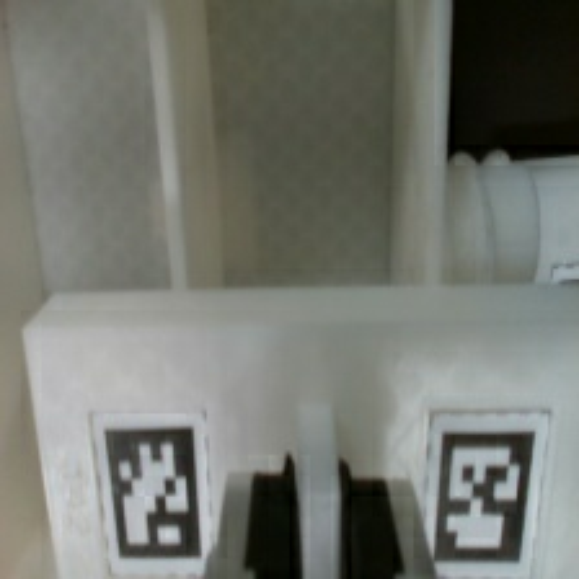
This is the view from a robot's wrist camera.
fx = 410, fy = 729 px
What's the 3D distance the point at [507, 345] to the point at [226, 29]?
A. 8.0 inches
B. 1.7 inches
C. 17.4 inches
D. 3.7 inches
D.

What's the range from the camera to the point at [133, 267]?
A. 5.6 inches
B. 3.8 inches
A.

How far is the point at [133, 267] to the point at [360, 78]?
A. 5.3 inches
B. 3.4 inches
B.

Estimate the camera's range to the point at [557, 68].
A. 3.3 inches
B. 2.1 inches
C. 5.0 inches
C.

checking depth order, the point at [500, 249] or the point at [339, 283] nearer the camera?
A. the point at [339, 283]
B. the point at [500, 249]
B.

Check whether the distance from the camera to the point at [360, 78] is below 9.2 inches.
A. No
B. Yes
B.

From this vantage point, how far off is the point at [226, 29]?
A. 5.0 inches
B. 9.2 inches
A.

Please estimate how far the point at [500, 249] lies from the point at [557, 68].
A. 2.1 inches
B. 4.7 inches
A.

